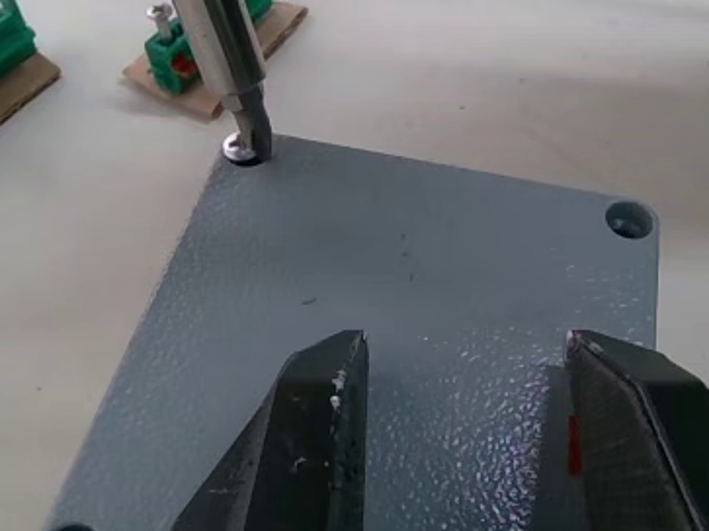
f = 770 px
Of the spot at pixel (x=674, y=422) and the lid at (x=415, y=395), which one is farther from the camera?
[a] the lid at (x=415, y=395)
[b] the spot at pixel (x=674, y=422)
a
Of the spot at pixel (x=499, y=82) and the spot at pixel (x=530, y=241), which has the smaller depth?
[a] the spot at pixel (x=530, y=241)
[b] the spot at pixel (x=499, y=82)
a
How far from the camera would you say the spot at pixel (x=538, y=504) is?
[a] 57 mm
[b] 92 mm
b
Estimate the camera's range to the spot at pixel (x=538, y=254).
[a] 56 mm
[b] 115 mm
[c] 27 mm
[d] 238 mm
b
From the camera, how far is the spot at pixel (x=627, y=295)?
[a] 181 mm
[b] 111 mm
b
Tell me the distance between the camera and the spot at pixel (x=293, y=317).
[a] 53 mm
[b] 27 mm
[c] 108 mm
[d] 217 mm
c
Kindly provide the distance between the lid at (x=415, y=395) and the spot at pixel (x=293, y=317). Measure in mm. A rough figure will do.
20 mm
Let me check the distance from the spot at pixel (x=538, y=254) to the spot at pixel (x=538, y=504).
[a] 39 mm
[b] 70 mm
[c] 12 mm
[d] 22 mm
a
